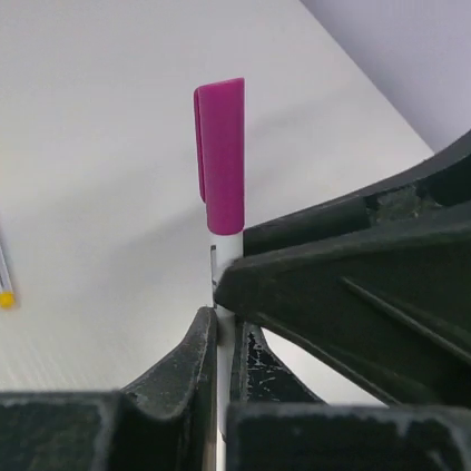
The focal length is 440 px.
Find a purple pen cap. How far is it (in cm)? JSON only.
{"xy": [218, 100], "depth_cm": 10.3}
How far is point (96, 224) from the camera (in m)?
0.339
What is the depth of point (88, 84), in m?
0.403
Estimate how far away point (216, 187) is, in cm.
11.6
